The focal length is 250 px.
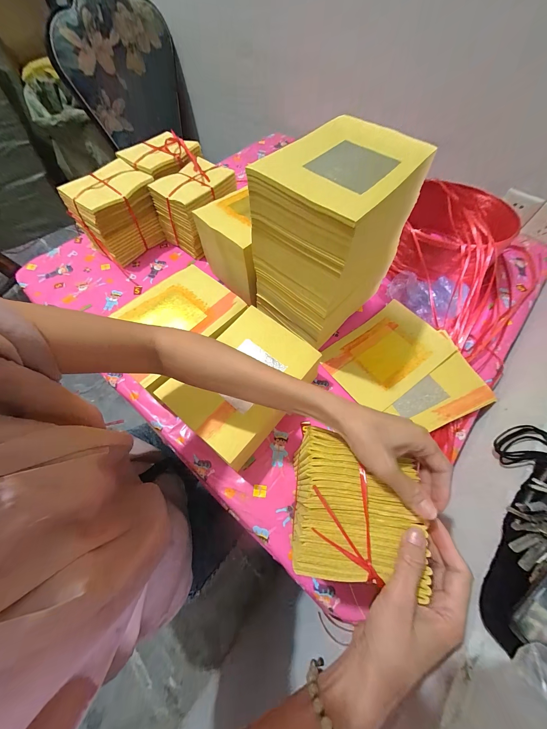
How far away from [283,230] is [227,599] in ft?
4.000

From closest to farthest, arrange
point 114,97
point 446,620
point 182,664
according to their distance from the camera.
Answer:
1. point 446,620
2. point 182,664
3. point 114,97

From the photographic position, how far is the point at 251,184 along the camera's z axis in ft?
1.061

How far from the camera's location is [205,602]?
943 mm

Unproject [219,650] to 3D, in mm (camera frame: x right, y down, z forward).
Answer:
(-184, 973, 863)

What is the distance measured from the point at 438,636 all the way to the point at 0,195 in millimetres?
2456

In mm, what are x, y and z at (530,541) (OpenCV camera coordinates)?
(255, 175, 251)

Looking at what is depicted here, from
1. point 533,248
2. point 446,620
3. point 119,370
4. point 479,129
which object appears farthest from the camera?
point 533,248

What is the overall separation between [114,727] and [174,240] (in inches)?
55.63

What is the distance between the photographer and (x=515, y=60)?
451 mm

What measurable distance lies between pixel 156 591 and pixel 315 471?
338 millimetres

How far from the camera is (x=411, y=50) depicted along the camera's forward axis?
368 mm

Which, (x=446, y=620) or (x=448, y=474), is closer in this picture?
(x=446, y=620)

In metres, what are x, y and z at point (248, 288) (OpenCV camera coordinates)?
(-0.054, -0.161, 0.541)

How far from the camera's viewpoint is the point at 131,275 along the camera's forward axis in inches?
24.10

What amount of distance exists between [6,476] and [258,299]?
43.6 centimetres

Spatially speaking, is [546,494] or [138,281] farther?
[138,281]

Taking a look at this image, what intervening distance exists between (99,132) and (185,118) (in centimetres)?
37.0

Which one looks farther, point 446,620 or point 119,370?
point 119,370

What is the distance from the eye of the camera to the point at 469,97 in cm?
49.4

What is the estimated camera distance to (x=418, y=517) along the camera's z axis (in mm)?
252

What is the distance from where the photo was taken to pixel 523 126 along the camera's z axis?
1.903 feet

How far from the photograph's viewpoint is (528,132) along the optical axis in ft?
1.945
